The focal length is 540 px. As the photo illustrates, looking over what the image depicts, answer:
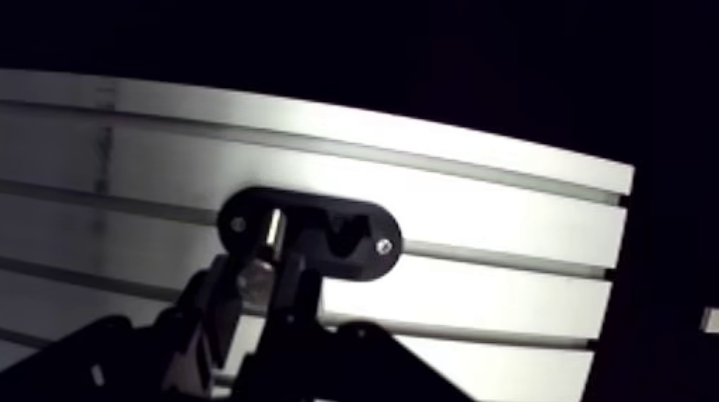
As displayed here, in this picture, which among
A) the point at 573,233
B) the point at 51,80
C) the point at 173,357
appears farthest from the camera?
the point at 573,233

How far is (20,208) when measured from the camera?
287 mm

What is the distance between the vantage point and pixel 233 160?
0.30 metres

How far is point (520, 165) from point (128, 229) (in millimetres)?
237

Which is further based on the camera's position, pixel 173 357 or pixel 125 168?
pixel 125 168

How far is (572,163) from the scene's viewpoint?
1.044 ft

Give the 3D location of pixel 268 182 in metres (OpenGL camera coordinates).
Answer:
(-0.051, 0.010, -0.301)

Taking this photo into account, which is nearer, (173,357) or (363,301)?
(173,357)

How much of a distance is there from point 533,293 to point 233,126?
0.21 meters

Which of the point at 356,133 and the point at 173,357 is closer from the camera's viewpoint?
the point at 173,357

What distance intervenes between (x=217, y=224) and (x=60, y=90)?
130mm

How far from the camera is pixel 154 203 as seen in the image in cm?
30.0

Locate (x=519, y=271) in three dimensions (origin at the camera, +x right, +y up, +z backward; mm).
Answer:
(99, -43, -322)

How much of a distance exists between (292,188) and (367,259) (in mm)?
59

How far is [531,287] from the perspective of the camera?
32.3cm

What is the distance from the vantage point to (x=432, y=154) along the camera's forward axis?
309 mm

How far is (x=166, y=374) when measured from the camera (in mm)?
104

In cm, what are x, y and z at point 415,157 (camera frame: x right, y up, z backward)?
(3.3, 2.5, -31.2)

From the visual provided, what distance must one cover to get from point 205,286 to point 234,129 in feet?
0.55

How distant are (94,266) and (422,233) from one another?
7.81 inches

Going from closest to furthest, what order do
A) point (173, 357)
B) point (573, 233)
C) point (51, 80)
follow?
point (173, 357) < point (51, 80) < point (573, 233)

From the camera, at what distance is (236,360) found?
309 millimetres

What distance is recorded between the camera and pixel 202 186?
298 millimetres
